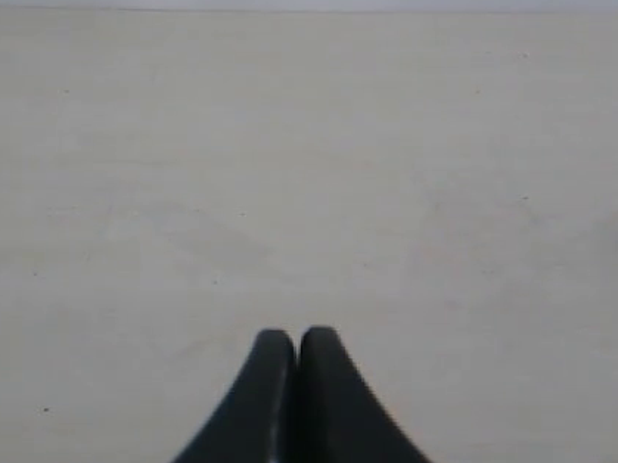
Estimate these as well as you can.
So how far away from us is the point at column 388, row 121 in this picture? It's about 50.6 cm away.
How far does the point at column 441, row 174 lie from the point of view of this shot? The depth is 45.8 cm.
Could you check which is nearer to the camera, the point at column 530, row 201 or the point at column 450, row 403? The point at column 450, row 403 is closest.
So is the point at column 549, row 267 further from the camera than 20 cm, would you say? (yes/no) yes
